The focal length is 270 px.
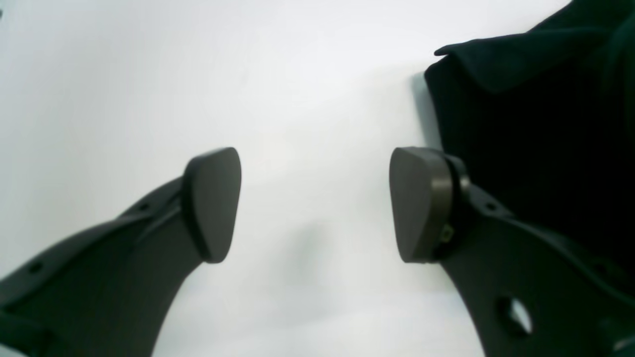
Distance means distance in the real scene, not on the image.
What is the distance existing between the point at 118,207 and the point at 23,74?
22.5cm

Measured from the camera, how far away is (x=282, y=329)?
178 millimetres

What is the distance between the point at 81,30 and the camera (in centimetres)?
29.2

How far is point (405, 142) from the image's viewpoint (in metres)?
0.196

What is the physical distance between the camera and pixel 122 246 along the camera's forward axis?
0.061 meters

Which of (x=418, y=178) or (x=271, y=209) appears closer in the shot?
(x=418, y=178)

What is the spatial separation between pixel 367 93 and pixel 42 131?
12.56 inches

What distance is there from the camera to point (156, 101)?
24.6 cm

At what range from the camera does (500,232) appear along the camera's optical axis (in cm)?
6.4

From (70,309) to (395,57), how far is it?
231mm

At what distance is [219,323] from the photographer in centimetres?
18.6

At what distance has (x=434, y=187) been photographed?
0.074 meters

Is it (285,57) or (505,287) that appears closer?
(505,287)

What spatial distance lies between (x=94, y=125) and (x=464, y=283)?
12.70 inches

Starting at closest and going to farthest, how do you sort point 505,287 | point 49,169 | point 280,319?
1. point 505,287
2. point 280,319
3. point 49,169

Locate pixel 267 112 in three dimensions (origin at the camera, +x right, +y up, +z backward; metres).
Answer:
(-0.046, 0.057, -0.222)

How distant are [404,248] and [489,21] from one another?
214 mm

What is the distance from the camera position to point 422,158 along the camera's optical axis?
8.1cm

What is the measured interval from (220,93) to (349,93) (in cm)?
11.3

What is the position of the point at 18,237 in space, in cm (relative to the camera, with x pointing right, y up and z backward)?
(-27.7, -5.1, -23.9)

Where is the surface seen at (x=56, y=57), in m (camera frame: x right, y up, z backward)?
(-0.291, 0.135, -0.288)

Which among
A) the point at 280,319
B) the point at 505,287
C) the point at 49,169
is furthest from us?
the point at 49,169

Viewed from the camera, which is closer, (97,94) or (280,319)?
(280,319)
